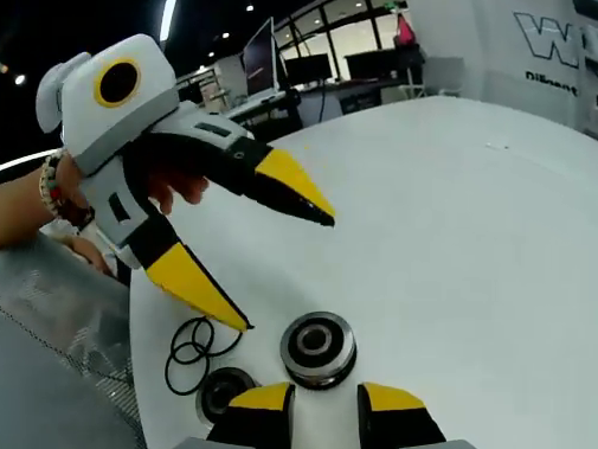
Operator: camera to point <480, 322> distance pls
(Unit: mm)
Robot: 113
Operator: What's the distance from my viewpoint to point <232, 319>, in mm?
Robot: 94
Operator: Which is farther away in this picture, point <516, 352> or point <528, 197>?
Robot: point <528, 197>
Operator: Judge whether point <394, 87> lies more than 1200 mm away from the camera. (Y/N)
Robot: Y.
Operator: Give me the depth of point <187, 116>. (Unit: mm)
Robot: 140
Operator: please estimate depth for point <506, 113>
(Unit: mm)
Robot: 534
